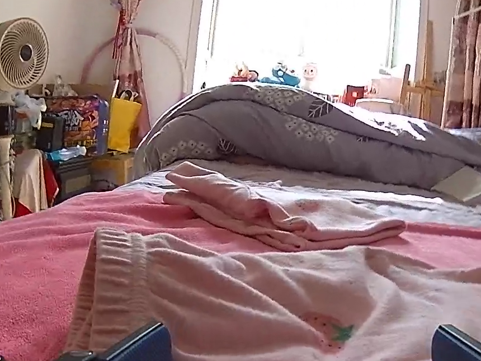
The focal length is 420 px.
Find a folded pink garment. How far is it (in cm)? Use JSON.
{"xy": [295, 219], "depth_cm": 40.2}
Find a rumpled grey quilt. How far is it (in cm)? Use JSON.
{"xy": [412, 141], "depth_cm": 111.5}
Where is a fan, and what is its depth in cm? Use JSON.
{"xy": [15, 54], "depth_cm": 103.2}
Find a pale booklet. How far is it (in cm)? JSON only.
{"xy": [468, 188], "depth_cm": 100.7}
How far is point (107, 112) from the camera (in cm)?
188.8
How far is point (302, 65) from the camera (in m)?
3.103
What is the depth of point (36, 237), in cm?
27.0
